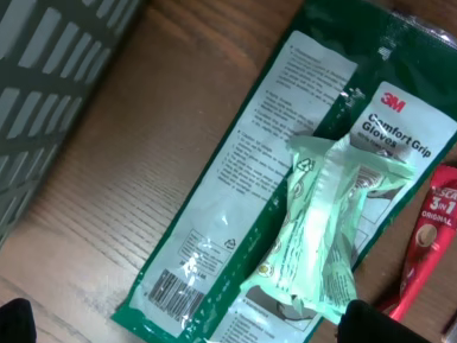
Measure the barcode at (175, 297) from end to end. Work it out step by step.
Actual size ≈ 3.5 cm
Opposite edges: (156, 284), (194, 310)
Size in the image = √((194 - 156)² + (310 - 284)²) = 46 px
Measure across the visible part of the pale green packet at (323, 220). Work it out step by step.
Actual size ≈ 11.5 cm
Opposite edges: (287, 305), (355, 149)
Size in the image = √((355 - 287)² + (305 - 149)²) = 170 px
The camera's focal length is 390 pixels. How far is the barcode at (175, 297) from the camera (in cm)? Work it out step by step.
Distance from the camera = focal length × actual size / size in the image = 390 × 3.5 / 46 = 29.7 cm
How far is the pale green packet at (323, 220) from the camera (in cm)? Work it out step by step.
Distance from the camera = focal length × actual size / size in the image = 390 × 11.5 / 170 = 26.4 cm
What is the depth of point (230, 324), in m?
0.291
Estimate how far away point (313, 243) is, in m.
0.235
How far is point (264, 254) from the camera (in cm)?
28.0
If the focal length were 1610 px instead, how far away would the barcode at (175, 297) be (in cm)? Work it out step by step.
Distance from the camera = focal length × actual size / size in the image = 1610 × 3.5 / 46 = 122.5 cm
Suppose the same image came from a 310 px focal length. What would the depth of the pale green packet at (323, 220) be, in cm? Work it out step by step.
Distance from the camera = focal length × actual size / size in the image = 310 × 11.5 / 170 = 21.0 cm
